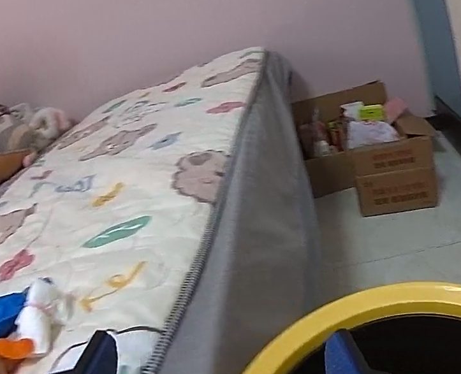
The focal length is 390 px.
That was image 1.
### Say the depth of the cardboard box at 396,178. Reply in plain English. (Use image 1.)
The distance from the camera to the cardboard box at 396,178 comes out to 119.5 cm.

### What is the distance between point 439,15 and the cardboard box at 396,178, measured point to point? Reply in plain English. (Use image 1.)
Going straight from point 439,15 to the cardboard box at 396,178 covers 61.6 cm.

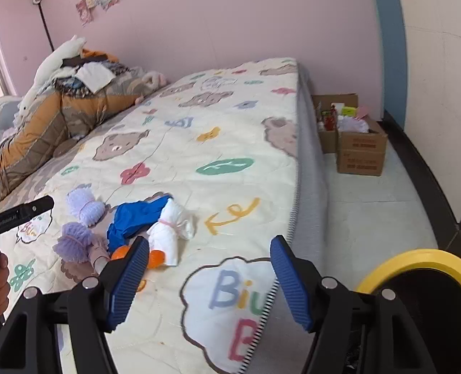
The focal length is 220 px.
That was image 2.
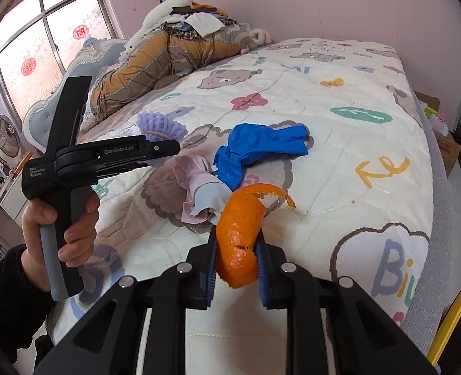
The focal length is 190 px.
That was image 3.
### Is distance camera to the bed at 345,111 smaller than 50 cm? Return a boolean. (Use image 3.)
True

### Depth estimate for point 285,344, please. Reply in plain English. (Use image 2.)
In camera coordinates, point 285,344 has a depth of 18.0 cm.

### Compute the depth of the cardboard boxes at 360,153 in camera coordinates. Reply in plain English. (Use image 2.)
The camera is separated from the cardboard boxes at 360,153 by 103.9 cm.

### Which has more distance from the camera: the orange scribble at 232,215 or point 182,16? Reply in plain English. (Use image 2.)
Comparing how far point 182,16 and the orange scribble at 232,215 are from the camera, the farther is point 182,16.

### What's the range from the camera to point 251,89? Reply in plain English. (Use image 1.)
The estimated depth of point 251,89 from the camera is 99.8 cm.

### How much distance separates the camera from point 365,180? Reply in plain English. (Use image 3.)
The estimated depth of point 365,180 from the camera is 15.6 cm.

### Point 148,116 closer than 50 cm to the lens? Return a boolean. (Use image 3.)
True

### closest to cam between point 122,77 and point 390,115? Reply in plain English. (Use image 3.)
Of point 122,77 and point 390,115, the shallower in depth is point 390,115.

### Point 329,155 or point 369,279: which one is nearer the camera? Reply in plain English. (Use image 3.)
Comparing how far point 329,155 and point 369,279 are from the camera, the nearer is point 369,279.

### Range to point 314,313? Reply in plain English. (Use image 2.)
Measured from the camera, point 314,313 is 6.8 cm away.

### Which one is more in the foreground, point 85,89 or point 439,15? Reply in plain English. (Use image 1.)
Comparing point 85,89 with point 439,15, the nearer to the camera is point 439,15.

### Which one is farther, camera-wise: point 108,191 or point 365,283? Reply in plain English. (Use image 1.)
As for point 108,191 and point 365,283, the farther away is point 365,283.

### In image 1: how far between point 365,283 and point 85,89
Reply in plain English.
A straight line from point 365,283 to point 85,89 would be 152.1 cm long.

